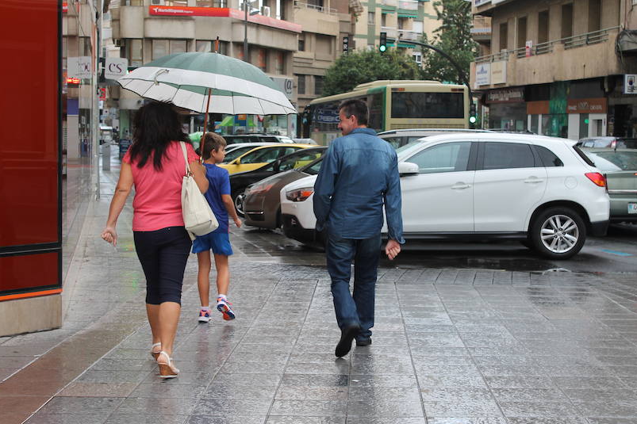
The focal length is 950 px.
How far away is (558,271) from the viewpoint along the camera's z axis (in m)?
11.8

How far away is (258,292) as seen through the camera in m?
9.48

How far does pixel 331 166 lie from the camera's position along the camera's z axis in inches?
260

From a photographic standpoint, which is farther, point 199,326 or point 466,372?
point 199,326

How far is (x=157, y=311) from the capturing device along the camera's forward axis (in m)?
6.25

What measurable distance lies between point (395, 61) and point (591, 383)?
71058 millimetres

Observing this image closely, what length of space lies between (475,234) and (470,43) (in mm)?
59224

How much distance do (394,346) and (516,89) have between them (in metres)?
36.7

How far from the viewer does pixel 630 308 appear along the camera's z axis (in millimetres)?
8824

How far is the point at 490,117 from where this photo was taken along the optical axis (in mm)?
46498

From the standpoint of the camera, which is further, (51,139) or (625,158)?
(625,158)

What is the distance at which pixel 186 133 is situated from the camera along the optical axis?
6.21 meters

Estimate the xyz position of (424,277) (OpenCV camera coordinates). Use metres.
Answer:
(1.21, 0.75, 10.80)

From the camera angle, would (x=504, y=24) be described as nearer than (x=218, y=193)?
No

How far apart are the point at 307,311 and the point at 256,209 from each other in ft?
23.8

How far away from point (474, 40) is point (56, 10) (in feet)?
148

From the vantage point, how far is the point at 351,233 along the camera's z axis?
261 inches

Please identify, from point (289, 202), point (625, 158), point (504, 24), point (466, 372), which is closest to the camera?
point (466, 372)

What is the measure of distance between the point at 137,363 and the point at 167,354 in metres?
0.46

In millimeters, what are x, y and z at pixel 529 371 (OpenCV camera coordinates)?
(1373, 1037, 6193)

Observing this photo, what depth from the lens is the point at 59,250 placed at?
23.8 feet

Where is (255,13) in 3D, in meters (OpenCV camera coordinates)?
(-4.13, -13.08, 62.47)

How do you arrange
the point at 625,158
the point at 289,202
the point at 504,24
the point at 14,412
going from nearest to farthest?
the point at 14,412 → the point at 289,202 → the point at 625,158 → the point at 504,24
